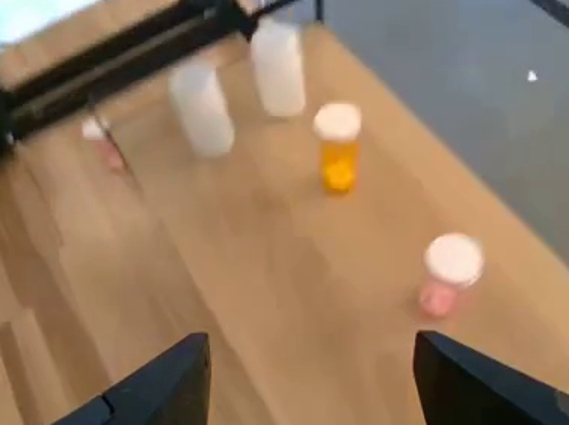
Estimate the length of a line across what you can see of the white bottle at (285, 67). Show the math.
Actual span ≈ 3.4 cm
Edge pixels: (253, 72), (303, 65)
Span in pixels = √((303 - 253)² + (72 - 65)²) = 50 px
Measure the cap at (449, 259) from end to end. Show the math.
Actual span ≈ 2.8 cm
Edge pixels: (424, 259), (483, 259)
Span in pixels = 483 - 424 = 59 px
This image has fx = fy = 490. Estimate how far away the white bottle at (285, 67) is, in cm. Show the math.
Distance from the camera = focal length × actual span / span in pixels = 490 × 3.4 / 50 = 33.3 cm
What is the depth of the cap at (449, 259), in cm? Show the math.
Distance from the camera = focal length × actual span / span in pixels = 490 × 2.8 / 59 = 23.3 cm
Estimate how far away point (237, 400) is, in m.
0.425
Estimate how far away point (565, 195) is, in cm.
141.5
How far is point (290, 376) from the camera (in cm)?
28.3
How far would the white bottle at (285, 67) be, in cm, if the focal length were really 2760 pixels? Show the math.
Distance from the camera = focal length × actual span / span in pixels = 2760 × 3.4 / 50 = 187.7 cm
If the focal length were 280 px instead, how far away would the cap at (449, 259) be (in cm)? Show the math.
Distance from the camera = focal length × actual span / span in pixels = 280 × 2.8 / 59 = 13.3 cm
